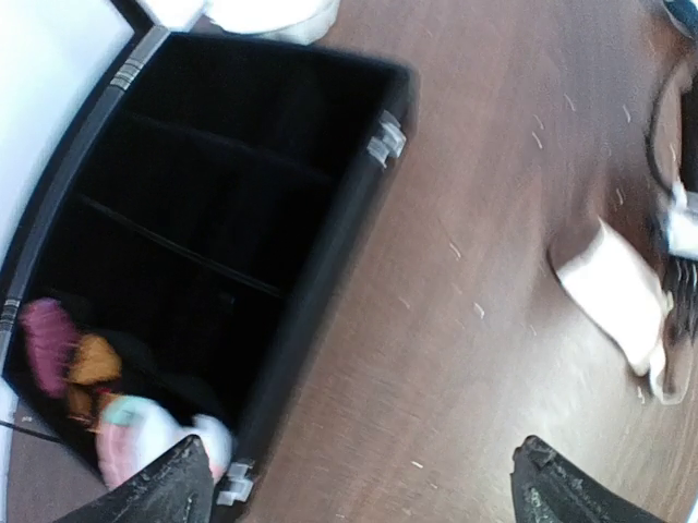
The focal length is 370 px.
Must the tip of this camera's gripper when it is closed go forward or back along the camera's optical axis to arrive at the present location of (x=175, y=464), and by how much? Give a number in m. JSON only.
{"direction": "back", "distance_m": 0.019}

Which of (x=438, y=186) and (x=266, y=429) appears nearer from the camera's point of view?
(x=266, y=429)

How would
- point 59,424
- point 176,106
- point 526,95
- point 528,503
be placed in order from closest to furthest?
point 528,503, point 59,424, point 176,106, point 526,95

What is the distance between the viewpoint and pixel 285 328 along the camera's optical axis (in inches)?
7.41

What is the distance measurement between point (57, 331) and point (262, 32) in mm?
321

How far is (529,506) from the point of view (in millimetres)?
79

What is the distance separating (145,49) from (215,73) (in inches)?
3.08

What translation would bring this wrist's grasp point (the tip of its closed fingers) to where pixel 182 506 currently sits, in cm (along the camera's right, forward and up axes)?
(-4.8, -1.6, -0.9)

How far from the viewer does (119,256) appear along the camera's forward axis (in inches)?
9.28

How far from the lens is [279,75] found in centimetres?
25.3

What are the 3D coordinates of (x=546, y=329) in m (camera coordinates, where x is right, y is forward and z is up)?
(0.140, 0.246, -0.042)

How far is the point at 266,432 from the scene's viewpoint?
21.5 cm

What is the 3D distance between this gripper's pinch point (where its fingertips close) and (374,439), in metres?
0.164

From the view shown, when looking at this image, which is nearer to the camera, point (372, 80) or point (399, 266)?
point (372, 80)

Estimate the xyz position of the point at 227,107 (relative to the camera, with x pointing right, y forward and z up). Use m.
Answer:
(-0.103, 0.256, 0.129)

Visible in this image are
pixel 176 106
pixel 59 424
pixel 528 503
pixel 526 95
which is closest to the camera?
pixel 528 503

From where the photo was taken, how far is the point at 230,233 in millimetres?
233

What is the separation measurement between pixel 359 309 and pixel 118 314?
17.9 cm

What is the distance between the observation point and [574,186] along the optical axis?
26.7 centimetres

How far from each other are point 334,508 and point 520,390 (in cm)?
16.2

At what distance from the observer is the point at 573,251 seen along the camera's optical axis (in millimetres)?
256

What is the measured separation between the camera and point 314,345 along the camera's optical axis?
0.257 metres

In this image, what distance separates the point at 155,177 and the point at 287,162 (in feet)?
0.351

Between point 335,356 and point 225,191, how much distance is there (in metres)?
0.140

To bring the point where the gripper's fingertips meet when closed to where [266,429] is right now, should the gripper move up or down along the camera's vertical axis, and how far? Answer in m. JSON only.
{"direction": "down", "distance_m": 0.048}

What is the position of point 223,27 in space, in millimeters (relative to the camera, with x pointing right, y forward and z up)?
(-135, 295, 245)

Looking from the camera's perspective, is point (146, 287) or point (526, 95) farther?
point (526, 95)
